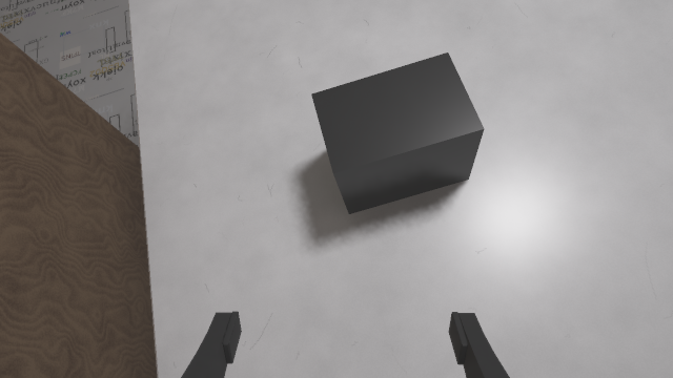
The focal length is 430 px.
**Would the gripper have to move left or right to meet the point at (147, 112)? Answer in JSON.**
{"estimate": "left"}

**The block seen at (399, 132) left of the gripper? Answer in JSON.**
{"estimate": false}

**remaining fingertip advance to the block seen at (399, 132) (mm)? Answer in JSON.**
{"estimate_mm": 120}

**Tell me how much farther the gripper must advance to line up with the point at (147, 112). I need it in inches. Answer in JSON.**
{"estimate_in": 9}

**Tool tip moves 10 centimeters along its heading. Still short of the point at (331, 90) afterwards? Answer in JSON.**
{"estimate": true}

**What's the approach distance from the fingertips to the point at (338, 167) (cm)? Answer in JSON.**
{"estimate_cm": 11}

